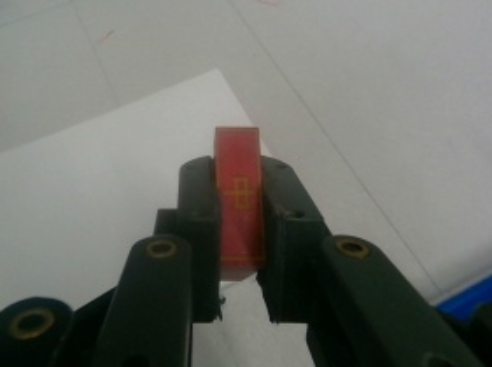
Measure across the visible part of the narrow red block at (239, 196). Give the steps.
True span ~ 3.7 cm
Edge pixels: (236, 129), (244, 279)
Span in pixels = sqrt((244 - 236)**2 + (279 - 129)**2) = 150 px
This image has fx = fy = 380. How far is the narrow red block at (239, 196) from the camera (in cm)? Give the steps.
Distance from the camera = focal length * true span / span in pixels = 380 * 3.7 / 150 = 9.4 cm
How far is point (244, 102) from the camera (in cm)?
20.8
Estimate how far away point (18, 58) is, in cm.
22.9
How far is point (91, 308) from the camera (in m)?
0.067
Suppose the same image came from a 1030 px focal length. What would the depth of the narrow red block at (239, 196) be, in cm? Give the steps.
Distance from the camera = focal length * true span / span in pixels = 1030 * 3.7 / 150 = 25.4 cm
